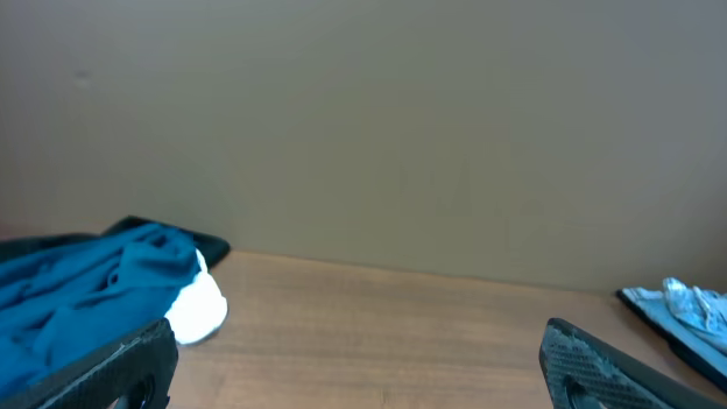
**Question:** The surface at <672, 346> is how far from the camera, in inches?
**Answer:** about 22.9 inches

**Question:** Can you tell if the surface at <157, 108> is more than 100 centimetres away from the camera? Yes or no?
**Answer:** no

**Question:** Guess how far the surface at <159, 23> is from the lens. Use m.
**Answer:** about 0.506 metres

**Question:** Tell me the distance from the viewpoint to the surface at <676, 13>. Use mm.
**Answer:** about 535 millimetres

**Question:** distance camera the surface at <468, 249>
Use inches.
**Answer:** about 26.4 inches

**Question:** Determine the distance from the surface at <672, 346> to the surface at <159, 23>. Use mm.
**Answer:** about 892 millimetres

